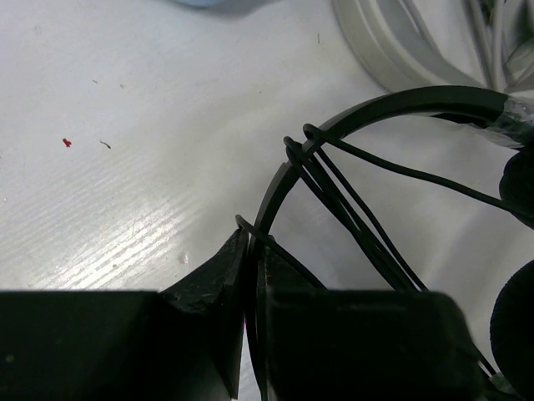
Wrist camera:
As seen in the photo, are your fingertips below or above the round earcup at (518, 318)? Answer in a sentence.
In the photo, the fingertips are above the round earcup at (518, 318).
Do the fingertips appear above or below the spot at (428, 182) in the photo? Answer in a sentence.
The fingertips appear below the spot at (428, 182) in the photo.
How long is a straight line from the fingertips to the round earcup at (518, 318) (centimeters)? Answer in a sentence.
The Euclidean distance from the gripper fingertips to the round earcup at (518, 318) is 11.3 cm.
